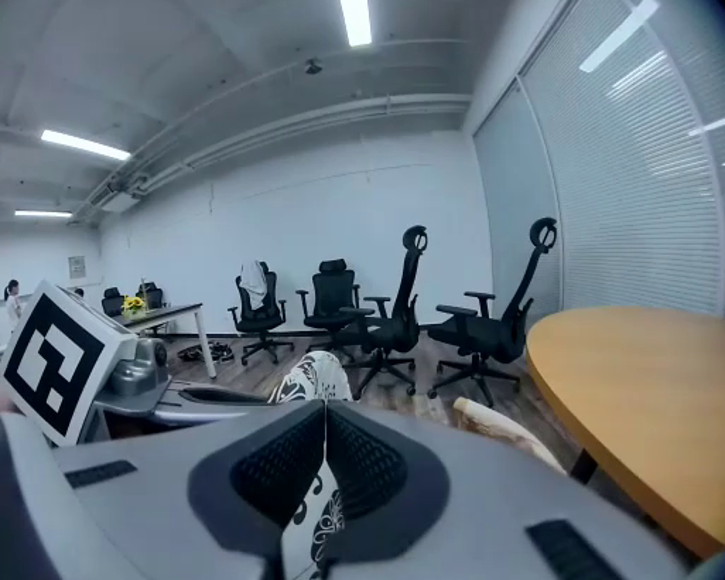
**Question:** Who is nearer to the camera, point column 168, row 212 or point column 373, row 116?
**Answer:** That's point column 373, row 116.

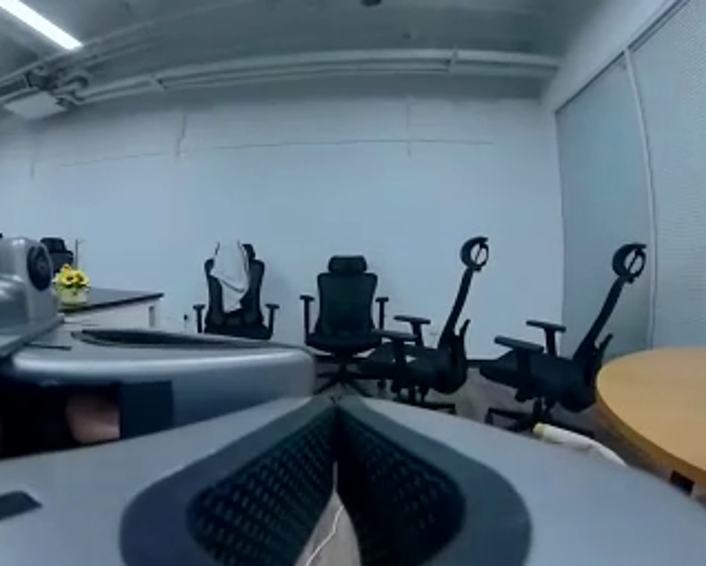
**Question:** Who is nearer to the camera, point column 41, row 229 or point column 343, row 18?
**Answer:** That's point column 343, row 18.

